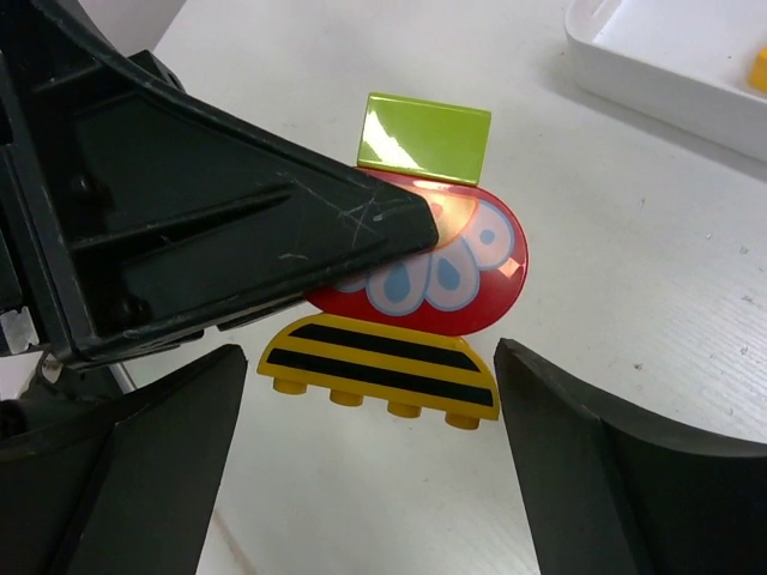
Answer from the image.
<question>In a right-to-left scan of the image, is the white tray at pixel (675, 41) met before or after the midpoint?</question>
<answer>before</answer>
<question>Which way must the camera pan, right or left, for the white tray at pixel (675, 41) to leave the frame without ever passing the middle?</question>
<answer>left</answer>
